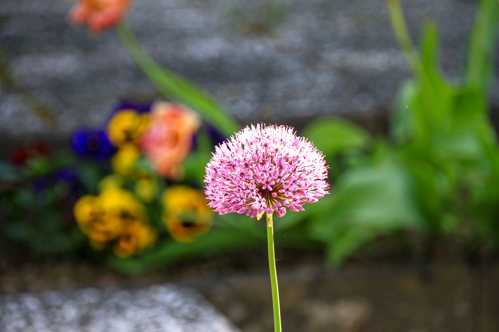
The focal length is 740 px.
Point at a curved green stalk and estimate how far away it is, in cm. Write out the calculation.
Position in the image: (177, 85)
Endpoints: (116, 30), (234, 132)
Span in pixels = sqrt((234 - 116)^2 + (132 - 30)^2) = 156 px
Actual span ≈ 16.5 cm
Distance = focal length * actual span / span in pixels = 740 * 16.5 / 156 = 78.3 cm
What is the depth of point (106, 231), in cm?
81.9
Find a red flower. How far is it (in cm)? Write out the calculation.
Position in the image: (29, 152)
Endpoints: (10, 158), (48, 146)
Span in pixels = sqrt((48 - 10)^2 + (158 - 146)^2) = 40 px
Actual span ≈ 4.5 cm
Distance = focal length * actual span / span in pixels = 740 * 4.5 / 40 = 83.2 cm
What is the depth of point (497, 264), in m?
0.80
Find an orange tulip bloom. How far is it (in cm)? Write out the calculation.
Position in the image: (169, 138)
Endpoints: (162, 175), (176, 104)
Span in pixels = sqrt((176 - 162)^2 + (175 - 104)^2) = 72 px
Actual span ≈ 7.1 cm
Distance = focal length * actual span / span in pixels = 740 * 7.1 / 72 = 73.0 cm
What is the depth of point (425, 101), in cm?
76.6
